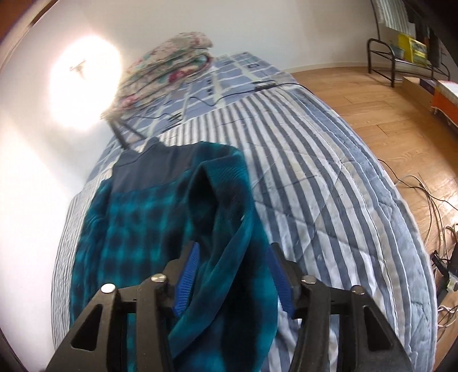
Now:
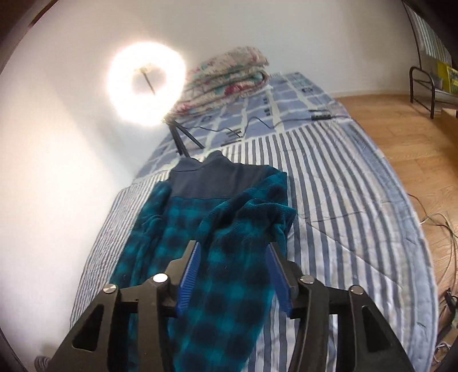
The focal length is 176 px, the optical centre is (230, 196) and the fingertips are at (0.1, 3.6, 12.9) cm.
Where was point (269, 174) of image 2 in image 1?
[201, 150]
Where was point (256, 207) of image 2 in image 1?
[190, 188]
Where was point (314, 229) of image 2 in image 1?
[258, 204]
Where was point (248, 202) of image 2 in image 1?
[184, 185]
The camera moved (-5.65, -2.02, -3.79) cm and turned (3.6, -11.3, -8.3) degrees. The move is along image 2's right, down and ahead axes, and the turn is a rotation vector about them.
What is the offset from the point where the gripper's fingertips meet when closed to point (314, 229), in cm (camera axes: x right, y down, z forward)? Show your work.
In image 1: (258, 204)
Lens distortion: too large to triangulate
Depth by eye ≈ 25.2 cm
Right of the camera ≈ 13.3 cm
Down from the camera ≈ 5.3 cm
Offset = (right, down, depth) - fingertips = (13.3, 5.3, 25.2) - (0.1, 3.6, 12.9) = (13.2, 1.7, 12.3) cm
Would the fingertips close on that exact spot? no
